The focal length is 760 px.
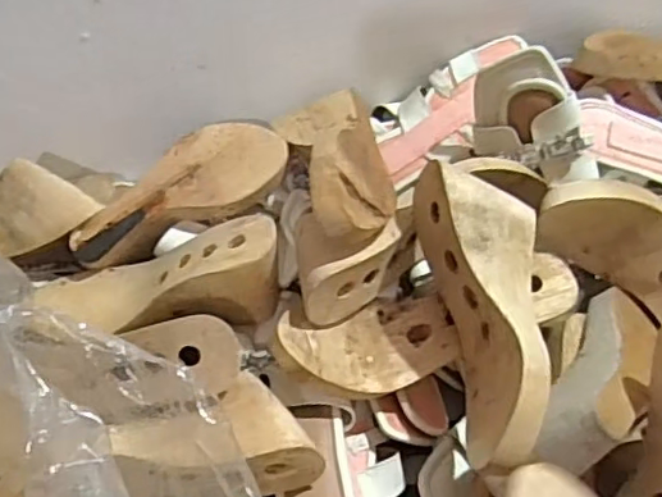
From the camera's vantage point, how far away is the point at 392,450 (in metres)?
0.594

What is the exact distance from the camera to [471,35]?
0.704 metres

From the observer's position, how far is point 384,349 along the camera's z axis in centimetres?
59.2

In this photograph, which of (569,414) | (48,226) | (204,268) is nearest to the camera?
(569,414)

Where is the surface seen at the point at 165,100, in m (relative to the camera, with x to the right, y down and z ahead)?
(-0.151, -0.135, 0.687)

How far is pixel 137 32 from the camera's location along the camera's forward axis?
63.7cm

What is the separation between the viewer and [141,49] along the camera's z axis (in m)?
0.649

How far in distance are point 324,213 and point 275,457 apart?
0.559ft

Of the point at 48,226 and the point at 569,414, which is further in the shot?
the point at 48,226

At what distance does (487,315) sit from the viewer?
1.756 ft

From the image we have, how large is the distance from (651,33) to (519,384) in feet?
1.373

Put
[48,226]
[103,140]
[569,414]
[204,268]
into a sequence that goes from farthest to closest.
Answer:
[103,140], [48,226], [204,268], [569,414]

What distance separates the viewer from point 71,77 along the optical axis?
656 millimetres

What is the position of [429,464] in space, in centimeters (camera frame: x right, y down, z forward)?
(7.6, 16.6, 58.3)

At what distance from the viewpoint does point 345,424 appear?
1.891 ft

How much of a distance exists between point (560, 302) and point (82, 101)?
1.458 ft

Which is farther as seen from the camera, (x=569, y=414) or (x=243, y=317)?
(x=243, y=317)

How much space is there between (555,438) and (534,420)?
3.9cm

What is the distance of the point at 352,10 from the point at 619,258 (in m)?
0.312

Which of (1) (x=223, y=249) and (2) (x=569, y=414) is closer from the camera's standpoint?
(2) (x=569, y=414)

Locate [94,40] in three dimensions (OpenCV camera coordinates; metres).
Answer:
(-0.201, -0.177, 0.635)

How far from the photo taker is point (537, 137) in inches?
24.78

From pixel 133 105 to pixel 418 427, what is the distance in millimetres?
376
